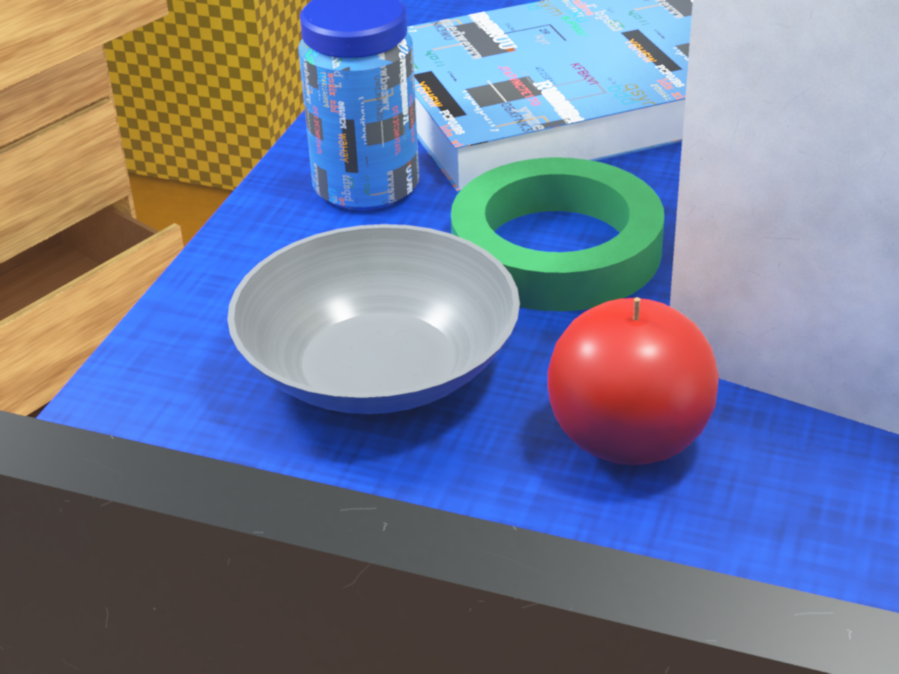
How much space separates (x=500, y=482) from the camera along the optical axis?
2.109 ft

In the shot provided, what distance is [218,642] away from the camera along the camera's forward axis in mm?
353

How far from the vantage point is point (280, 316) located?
0.719 meters

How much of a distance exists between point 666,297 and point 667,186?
0.352ft

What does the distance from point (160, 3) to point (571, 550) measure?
1676 millimetres

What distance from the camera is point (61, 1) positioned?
1.759 m

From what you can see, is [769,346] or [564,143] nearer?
[769,346]

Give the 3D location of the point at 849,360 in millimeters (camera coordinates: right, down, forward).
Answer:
(177, 10, 652)

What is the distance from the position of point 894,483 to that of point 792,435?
0.050 meters

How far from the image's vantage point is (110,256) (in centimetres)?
229.9

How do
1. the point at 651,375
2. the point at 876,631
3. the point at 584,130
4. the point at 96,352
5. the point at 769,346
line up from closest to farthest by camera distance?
the point at 876,631 < the point at 651,375 < the point at 769,346 < the point at 96,352 < the point at 584,130

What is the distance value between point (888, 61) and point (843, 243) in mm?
87

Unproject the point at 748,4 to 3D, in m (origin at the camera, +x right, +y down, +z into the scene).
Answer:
(0.118, -0.132, 0.582)

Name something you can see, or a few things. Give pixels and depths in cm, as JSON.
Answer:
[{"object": "book", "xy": [551, 82], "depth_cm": 87.4}]

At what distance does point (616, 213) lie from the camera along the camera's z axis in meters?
0.793

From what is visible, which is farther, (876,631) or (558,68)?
(558,68)

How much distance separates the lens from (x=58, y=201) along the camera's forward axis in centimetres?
208.4

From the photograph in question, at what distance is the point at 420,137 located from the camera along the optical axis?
0.883 meters
